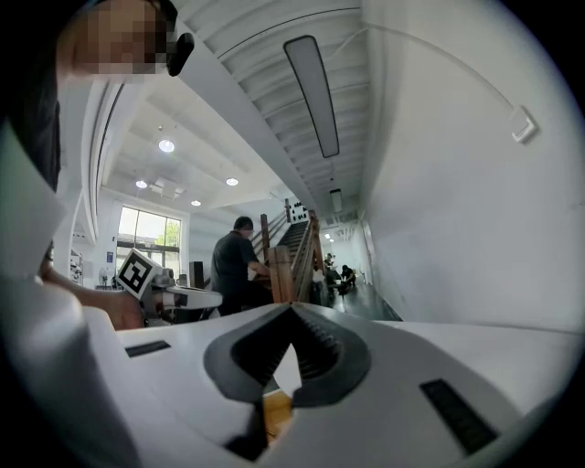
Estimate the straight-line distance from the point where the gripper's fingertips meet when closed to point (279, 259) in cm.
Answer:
112.3

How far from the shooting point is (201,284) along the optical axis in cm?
168.6

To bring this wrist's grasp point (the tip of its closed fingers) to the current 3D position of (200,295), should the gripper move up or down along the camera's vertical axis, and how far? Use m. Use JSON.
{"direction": "down", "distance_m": 0.051}

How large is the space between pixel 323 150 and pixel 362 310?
291.3 centimetres

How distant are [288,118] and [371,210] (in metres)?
2.19

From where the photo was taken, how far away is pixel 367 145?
1.64 metres

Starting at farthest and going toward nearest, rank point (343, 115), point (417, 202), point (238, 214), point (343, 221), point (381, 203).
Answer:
1. point (343, 221)
2. point (238, 214)
3. point (381, 203)
4. point (343, 115)
5. point (417, 202)

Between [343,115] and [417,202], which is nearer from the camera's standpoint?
[417,202]

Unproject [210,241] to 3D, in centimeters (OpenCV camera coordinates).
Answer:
(-144.0, 9.9, 215.1)

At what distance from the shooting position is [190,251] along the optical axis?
1754mm

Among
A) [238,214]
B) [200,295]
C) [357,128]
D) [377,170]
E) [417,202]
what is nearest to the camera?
[200,295]

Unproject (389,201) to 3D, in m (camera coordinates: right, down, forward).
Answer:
(1.187, -0.430, 1.489)

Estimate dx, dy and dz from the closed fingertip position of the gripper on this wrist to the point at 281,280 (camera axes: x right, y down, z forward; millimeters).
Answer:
(-103, 336, 1068)

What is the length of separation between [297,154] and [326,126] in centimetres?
83.6

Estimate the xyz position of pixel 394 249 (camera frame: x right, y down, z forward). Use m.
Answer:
(1.385, 0.181, 1.661)

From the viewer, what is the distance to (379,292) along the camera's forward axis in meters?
2.96

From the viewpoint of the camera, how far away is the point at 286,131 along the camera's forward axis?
1.41 meters

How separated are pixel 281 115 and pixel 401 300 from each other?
273.5 cm

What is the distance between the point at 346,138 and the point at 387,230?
4.744ft

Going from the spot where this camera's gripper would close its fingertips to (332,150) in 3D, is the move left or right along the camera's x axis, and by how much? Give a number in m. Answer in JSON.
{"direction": "right", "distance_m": 0.421}

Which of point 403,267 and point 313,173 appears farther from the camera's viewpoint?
point 313,173

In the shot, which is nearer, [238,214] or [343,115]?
[343,115]

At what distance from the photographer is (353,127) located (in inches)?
54.85

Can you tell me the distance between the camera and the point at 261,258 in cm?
347.7

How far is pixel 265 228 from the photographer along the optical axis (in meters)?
3.81

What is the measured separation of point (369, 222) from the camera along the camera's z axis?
2923 millimetres

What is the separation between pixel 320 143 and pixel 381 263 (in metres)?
2.43
